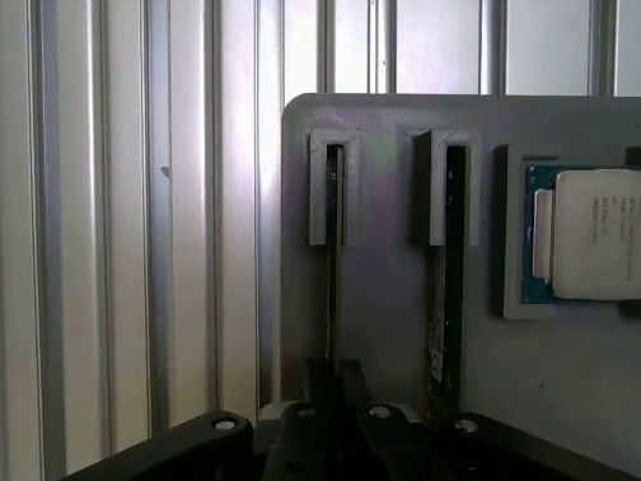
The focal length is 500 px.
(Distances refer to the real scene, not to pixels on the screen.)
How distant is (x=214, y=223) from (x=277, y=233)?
0.023 m

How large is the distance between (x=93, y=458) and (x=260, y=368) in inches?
2.74

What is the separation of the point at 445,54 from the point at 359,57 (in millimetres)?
31

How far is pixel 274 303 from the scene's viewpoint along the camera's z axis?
7.20 inches

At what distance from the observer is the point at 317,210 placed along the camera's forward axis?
152mm

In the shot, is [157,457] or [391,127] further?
[391,127]

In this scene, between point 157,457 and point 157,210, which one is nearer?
point 157,457

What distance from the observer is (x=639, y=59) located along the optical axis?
18.1 centimetres

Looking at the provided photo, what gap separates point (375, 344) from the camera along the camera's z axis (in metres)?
0.179

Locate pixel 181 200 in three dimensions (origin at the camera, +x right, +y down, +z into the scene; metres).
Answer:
(-0.050, -0.014, 0.177)

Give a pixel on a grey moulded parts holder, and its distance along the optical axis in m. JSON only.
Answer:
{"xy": [385, 330], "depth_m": 0.178}

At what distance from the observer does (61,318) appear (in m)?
0.178

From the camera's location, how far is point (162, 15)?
6.83 inches

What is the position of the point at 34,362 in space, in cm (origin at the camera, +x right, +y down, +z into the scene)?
(-10.4, 4.4, 17.8)

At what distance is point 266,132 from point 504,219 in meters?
0.087

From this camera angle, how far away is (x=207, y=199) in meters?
0.178

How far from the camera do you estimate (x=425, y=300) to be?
178 millimetres

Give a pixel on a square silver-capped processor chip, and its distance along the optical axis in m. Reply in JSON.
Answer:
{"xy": [606, 236], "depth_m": 0.166}
